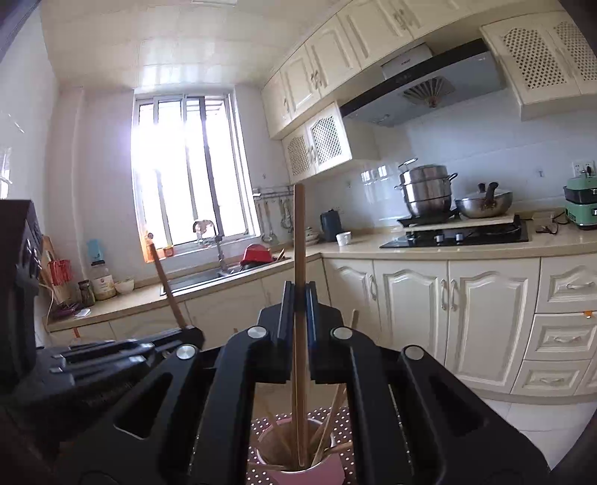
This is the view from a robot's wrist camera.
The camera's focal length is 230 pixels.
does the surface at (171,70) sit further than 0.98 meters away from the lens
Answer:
yes
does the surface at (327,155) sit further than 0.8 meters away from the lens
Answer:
yes
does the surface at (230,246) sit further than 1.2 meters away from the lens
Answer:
yes
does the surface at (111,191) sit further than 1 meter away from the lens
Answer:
yes
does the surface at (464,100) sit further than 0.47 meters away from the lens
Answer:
yes
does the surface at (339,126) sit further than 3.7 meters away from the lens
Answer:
no
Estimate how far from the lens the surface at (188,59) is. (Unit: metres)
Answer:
1.34 meters
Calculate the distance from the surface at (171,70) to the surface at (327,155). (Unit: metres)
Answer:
1.60 meters
